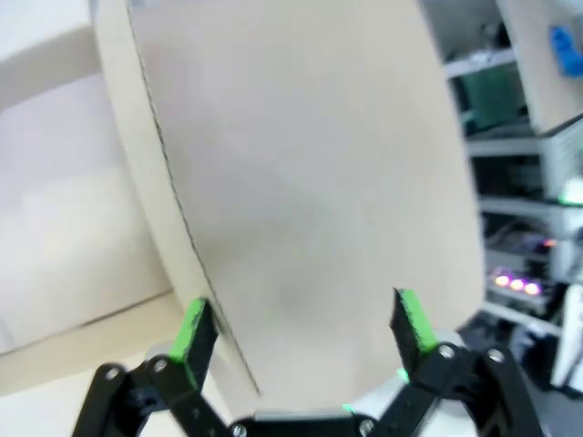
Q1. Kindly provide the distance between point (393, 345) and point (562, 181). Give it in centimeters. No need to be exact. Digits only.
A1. 102

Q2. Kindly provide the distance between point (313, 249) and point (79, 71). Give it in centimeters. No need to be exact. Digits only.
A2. 33

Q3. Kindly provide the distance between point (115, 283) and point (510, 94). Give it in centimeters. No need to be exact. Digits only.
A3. 201

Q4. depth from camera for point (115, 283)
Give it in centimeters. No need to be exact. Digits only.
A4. 30

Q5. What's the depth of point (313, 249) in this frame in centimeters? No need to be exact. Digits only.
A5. 39

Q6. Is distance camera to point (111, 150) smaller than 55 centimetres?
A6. Yep.

